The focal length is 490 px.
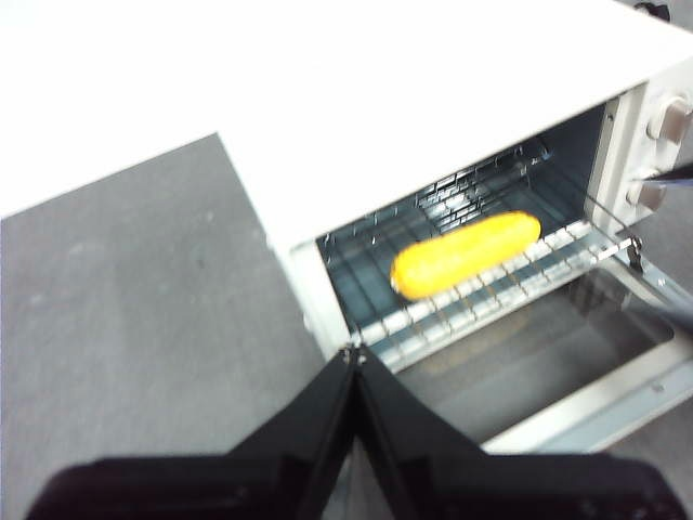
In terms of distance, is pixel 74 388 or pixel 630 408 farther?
pixel 74 388

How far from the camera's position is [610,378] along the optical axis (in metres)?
0.38

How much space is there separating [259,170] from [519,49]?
0.758 ft

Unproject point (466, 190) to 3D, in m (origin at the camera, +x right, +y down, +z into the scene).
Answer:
(0.125, -0.080, 0.554)

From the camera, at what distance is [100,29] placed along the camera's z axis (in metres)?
0.64

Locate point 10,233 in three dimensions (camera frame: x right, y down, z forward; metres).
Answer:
(-0.512, -0.041, 0.734)

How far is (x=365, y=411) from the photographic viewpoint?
10.1 cm

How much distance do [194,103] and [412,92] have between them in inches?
18.70

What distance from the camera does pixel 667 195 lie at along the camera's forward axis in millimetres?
536

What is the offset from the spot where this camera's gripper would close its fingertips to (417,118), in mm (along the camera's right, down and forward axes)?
(46, -136, 246)

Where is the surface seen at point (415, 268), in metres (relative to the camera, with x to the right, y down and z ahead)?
(0.049, 0.006, 0.397)

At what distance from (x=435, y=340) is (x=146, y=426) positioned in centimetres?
29.3

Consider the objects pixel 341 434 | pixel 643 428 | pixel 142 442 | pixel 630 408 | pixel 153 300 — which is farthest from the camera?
pixel 153 300

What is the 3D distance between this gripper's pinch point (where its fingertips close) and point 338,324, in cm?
27.8

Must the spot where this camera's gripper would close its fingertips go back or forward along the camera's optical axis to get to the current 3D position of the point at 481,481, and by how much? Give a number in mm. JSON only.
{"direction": "back", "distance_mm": 70}

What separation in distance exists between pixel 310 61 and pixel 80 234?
17.37 inches

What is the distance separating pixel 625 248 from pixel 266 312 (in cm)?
37.9

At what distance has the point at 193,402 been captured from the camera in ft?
1.60

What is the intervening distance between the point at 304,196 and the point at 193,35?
0.47 m

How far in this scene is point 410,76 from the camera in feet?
1.34

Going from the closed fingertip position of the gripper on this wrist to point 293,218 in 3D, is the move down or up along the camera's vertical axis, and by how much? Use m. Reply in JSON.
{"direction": "up", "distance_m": 0.058}

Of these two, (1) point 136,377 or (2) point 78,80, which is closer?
(1) point 136,377

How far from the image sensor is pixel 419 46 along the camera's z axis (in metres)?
0.44

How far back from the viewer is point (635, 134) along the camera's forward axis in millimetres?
393

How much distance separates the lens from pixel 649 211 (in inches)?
19.51

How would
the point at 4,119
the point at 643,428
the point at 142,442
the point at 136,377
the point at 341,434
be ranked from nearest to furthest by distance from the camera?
the point at 341,434
the point at 643,428
the point at 142,442
the point at 136,377
the point at 4,119

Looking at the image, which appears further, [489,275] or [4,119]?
[4,119]
